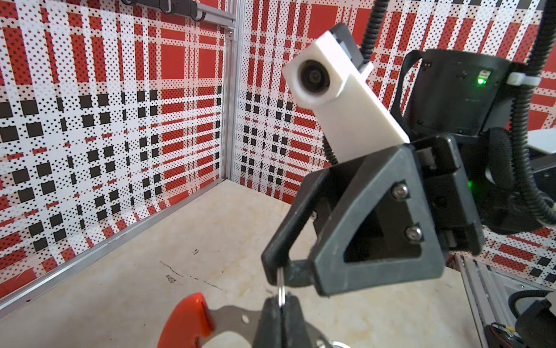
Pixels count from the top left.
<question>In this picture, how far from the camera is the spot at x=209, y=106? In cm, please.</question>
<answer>74 cm</answer>
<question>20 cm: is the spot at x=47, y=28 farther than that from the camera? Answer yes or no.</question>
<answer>Yes</answer>
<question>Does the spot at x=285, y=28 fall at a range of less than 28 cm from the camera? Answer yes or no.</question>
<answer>No</answer>
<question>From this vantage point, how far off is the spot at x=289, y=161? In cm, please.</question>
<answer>78 cm</answer>
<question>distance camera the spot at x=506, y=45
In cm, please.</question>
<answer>48 cm</answer>
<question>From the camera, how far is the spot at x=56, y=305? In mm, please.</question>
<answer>401 mm</answer>
